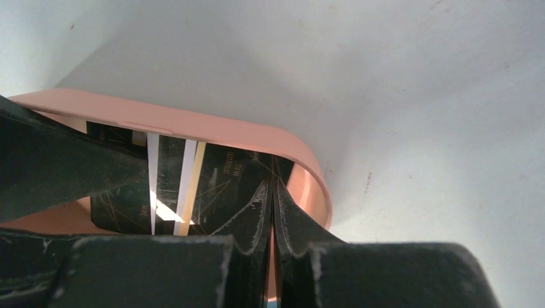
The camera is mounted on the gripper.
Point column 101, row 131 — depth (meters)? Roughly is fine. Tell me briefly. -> About 0.16 metres from the camera.
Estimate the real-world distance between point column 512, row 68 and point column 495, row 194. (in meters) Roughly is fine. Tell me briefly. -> Roughly 0.08 metres.
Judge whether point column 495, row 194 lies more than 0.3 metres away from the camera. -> No
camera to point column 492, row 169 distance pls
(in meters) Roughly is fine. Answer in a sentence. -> It's about 0.18 metres away.
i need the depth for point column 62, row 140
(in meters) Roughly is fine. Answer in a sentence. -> The depth is 0.12 metres.
